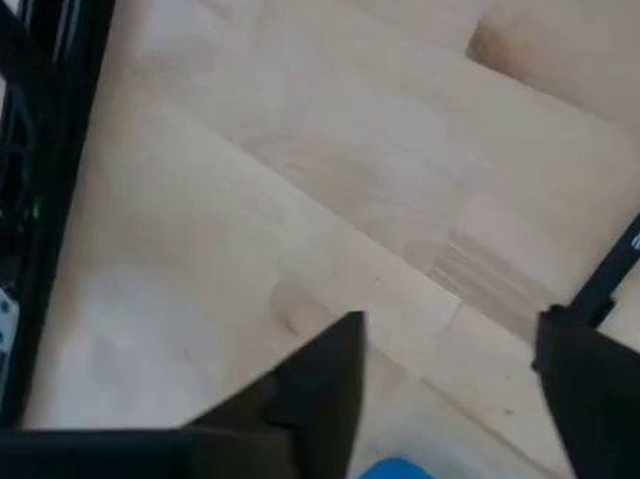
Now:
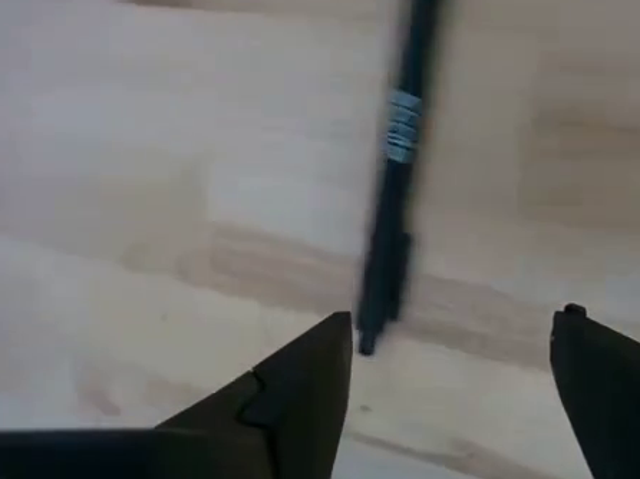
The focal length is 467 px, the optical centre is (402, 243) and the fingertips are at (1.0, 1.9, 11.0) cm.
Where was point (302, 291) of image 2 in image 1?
[498, 304]
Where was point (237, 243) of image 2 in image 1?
[463, 249]
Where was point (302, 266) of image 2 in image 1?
[508, 286]
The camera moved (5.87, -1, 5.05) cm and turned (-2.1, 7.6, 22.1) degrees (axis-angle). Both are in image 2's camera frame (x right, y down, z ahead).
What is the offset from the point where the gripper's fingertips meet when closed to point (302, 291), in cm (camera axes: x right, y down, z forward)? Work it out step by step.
Same point in image 1: (498, 304)
Lens distortion: small
With the camera's turn undone = (498, 304) rotated by (2.1, -7.6, -22.1) degrees = (448, 258)
Shift in x = 448 - 302 = 146 px
Pixels from centre = 448 - 402 = 46 px
Depth = (focal length * move right - pixels from centre * move ahead) / shift = (467 * 5.87 - 46 * 5.05) / 146 = (2741.29 - 232.3) / 146 = 2508.99 / 146 = 17.2 cm
Right of the camera = (x - centre x) * depth / focal length = (302 - 402) * 17.2 / 467 = -3.7 cm
Down from the camera = (y - centre y) * depth / focal length = (291 - 243) * 17.2 / 467 = 1.8 cm
Offset = (right, down, depth) - fingertips = (-3.7, 1.8, 17.2) - (1.0, 1.9, 11.0) = (-4.7, -0.1, 6.2) cm
Between the fingers? no
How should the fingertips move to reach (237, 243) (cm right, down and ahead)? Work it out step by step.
Same point in image 1: (463, 249)
Lens distortion: small
With the camera's turn undone = (463, 249) rotated by (2.1, -7.6, -22.1) degrees = (397, 221)
Shift in x = 397 - 237 = 160 px
Pixels from centre = 397 - 402 = -5 px
Depth = (focal length * move right - pixels from centre * move ahead) / shift = (467 * 5.87 - (-5) * 5.05) / 160 = (2741.29 - (-25.25)) / 160 = 2766.54 / 160 = 17.3 cm
Right of the camera = (x - centre x) * depth / focal length = (237 - 402) * 17.3 / 467 = -6.1 cm
Down from the camera = (y - centre y) * depth / focal length = (243 - 243) * 17.3 / 467 = 0.0 cm
Offset = (right, down, depth) - fingertips = (-6.1, 0.0, 17.3) - (1.0, 1.9, 11.0) = (-7.1, -1.9, 6.3) cm
Between the fingers? no
